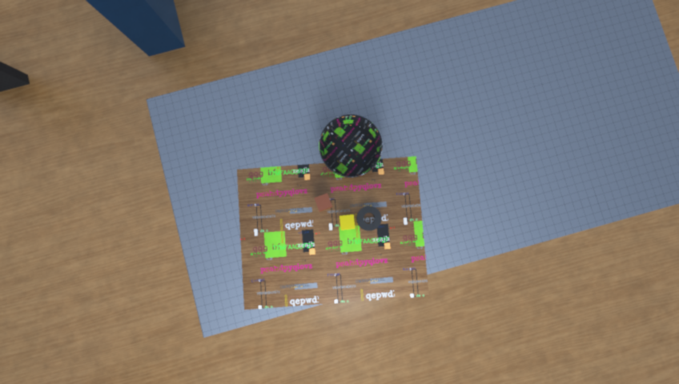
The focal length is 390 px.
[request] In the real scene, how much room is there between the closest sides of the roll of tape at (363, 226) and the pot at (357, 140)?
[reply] ~8.7 centimetres
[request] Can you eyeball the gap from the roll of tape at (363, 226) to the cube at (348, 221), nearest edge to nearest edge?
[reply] ~0.8 centimetres
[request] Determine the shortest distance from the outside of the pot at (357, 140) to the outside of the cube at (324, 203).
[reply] ~5.8 centimetres
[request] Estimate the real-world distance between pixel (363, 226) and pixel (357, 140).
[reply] ~24.8 centimetres
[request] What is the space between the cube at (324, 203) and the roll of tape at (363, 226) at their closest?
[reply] ~7.3 centimetres
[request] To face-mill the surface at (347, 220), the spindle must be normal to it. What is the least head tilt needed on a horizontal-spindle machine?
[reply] ~90 deg
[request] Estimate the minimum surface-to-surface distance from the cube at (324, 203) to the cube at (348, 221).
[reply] ~3.2 centimetres
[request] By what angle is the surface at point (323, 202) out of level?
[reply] ~0 deg
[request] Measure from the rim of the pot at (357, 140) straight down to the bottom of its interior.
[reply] ~6.6 centimetres
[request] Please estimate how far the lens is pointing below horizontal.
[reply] ~85 deg
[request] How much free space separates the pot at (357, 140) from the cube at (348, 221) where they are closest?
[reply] ~10.1 centimetres
